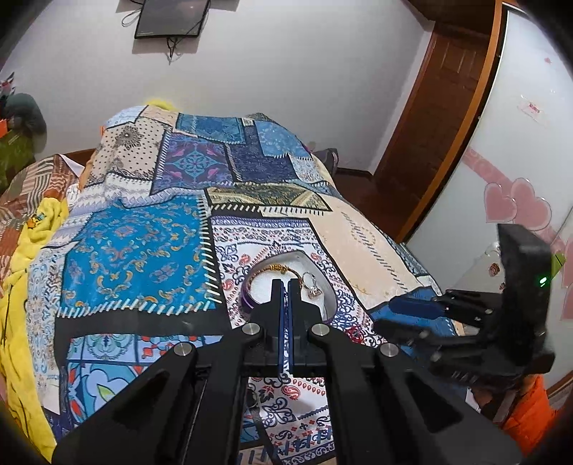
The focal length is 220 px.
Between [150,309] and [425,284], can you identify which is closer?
[150,309]

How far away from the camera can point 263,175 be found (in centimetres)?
59.4

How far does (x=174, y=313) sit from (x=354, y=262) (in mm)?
268

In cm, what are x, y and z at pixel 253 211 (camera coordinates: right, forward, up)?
(-5.4, 35.3, 3.1)

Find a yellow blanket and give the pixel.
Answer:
[21, 286]

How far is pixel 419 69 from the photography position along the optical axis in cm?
139.2

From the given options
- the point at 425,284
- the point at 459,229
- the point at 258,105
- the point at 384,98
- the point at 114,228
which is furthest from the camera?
the point at 384,98

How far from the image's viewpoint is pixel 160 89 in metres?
0.97

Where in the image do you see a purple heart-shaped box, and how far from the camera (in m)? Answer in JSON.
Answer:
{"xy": [246, 298], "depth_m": 0.198}

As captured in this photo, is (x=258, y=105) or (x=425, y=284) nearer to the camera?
(x=425, y=284)

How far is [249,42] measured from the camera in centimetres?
98.5

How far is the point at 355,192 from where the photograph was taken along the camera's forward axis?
1979 mm

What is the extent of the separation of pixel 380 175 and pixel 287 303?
7.488 ft

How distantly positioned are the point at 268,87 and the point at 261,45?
1.043 feet

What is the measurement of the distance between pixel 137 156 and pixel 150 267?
384mm

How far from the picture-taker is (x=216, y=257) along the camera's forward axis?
0.863ft

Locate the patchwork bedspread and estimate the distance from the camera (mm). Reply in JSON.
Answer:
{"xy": [136, 250], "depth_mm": 228}

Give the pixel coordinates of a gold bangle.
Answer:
[273,267]

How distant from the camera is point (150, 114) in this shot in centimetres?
55.2

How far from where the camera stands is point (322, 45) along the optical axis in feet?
3.72

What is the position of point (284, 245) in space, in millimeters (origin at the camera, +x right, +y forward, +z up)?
(-5, 321, -21)

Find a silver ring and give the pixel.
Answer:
(310, 286)
